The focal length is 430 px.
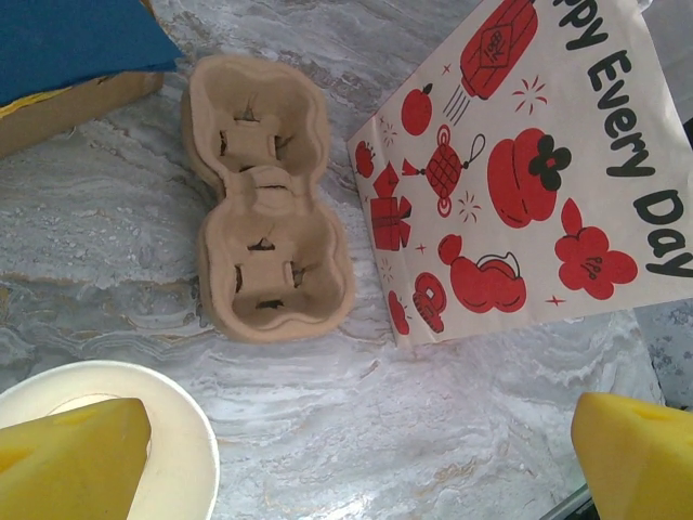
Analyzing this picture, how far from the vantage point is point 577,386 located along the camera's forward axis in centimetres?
51.4

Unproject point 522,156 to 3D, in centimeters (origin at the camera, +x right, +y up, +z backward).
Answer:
(10.0, 6.1, -24.8)

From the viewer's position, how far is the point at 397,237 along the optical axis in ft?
1.196

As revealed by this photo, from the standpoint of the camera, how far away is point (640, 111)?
19.3cm

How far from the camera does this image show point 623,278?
21.4cm

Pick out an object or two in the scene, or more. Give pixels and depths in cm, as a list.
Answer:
- white cup [185,434]: 17.6 cm
- marbled table [455,402]: 41.5 cm
- moulded pulp carrier [265,207]: 30.1 cm

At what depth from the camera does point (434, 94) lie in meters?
0.307

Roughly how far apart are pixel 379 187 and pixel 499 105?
0.145 meters

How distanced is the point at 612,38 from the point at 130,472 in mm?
253

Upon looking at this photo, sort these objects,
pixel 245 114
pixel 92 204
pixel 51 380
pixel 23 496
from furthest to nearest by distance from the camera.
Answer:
1. pixel 245 114
2. pixel 92 204
3. pixel 51 380
4. pixel 23 496

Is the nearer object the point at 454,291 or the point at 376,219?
the point at 454,291

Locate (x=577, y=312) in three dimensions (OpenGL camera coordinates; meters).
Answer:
(0.129, -0.030, -0.240)

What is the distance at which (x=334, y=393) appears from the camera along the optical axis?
1.162 ft

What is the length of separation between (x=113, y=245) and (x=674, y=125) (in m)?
0.335

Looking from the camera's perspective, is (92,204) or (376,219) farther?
(376,219)

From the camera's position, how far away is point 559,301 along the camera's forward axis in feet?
0.810

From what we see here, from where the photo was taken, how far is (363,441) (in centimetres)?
35.7

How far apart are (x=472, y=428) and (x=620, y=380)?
0.281 meters
